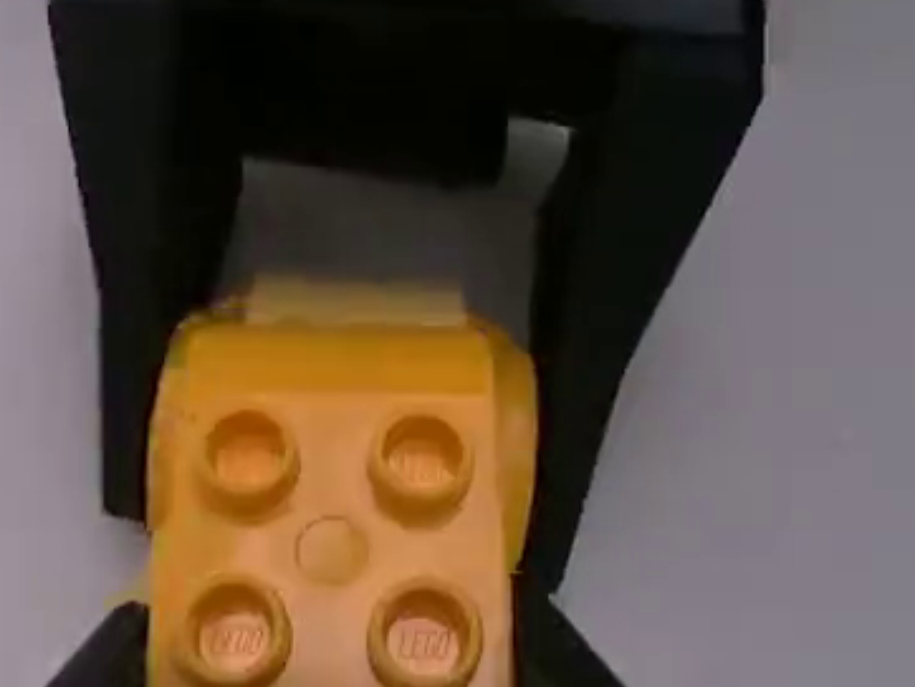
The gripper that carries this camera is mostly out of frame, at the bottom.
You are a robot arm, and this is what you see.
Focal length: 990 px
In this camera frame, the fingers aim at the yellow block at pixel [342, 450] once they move up.
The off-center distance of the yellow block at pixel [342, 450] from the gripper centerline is 0.1 centimeters right.
